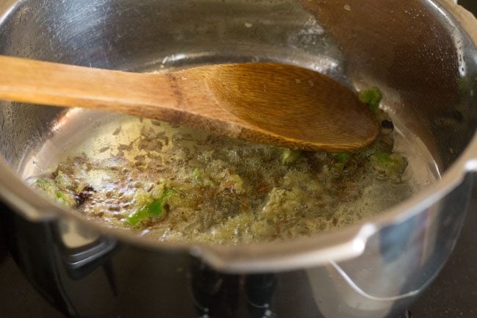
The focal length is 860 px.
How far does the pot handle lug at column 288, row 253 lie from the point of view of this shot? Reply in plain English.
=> The pot handle lug at column 288, row 253 is at a depth of 13.3 inches.
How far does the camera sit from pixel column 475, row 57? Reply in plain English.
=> From where the picture was taken, pixel column 475, row 57 is about 17.6 inches away.
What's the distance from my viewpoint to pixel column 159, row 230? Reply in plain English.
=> The z-distance from the camera to pixel column 159, row 230 is 18.2 inches.
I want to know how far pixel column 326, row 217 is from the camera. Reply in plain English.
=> The z-distance from the camera to pixel column 326, row 217 is 18.6 inches.
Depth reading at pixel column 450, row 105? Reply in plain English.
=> Pixel column 450, row 105 is at a depth of 19.3 inches.
